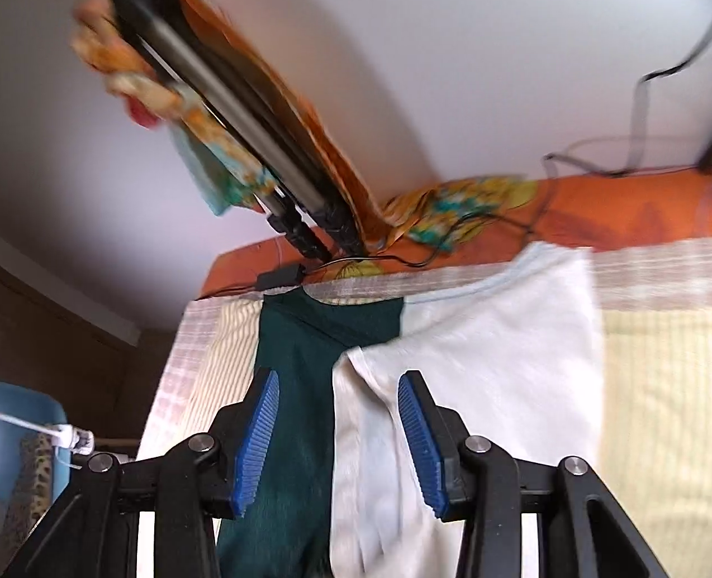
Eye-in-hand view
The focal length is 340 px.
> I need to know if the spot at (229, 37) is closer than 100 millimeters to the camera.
no
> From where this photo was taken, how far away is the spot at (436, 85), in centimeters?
The camera is 21 centimeters from the spot at (436, 85).
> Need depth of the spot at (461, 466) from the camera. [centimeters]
About 7 centimeters.
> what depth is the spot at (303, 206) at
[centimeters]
I'd say 29 centimeters.
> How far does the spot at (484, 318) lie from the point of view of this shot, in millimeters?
Maybe 219 millimeters.
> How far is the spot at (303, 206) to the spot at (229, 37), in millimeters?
About 153 millimeters, straight-line.
